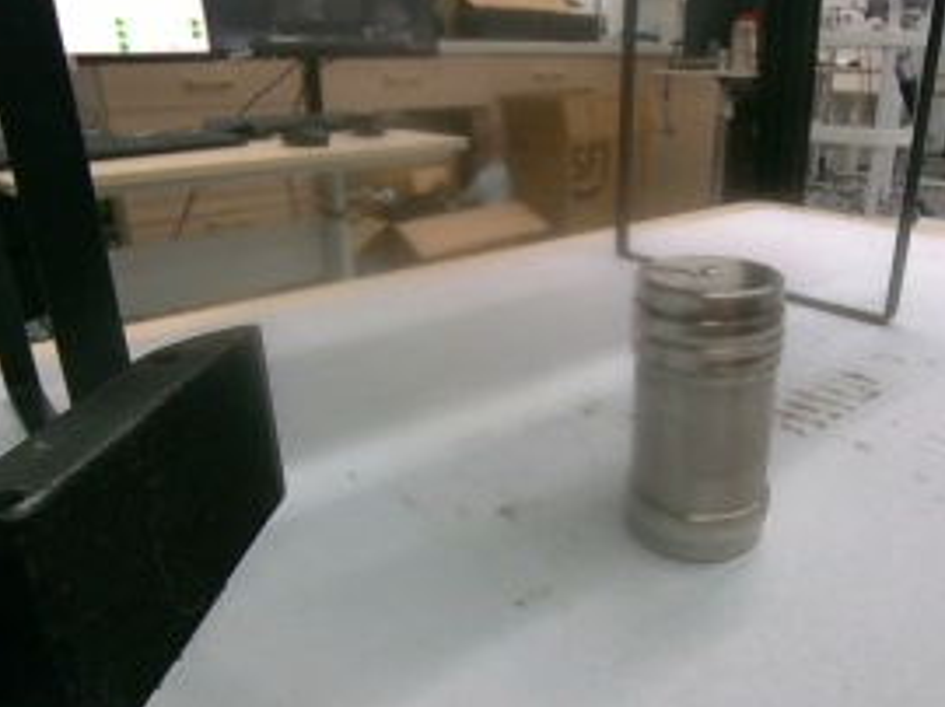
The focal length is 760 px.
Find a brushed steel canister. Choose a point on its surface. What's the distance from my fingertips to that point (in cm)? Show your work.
Where the fingertips would meet: at (636, 377), depth ≈ 11.4 cm
Brushed steel canister: at (708, 316), depth ≈ 19.0 cm
Ahead = object depth − fingertip depth = 19.0 − 11.4 = 7.6 cm
Right of the fingertips ≈ 2.5 cm
Down from the fingertips ≈ -1.0 cm
Straight-line distance = √(ahead² + right² + down²) = √(7.6² + 2.5² + (-1.0)²) = 8.1 cm
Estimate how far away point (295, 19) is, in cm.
160.1
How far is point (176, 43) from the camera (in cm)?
144.4
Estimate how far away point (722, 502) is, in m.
0.208
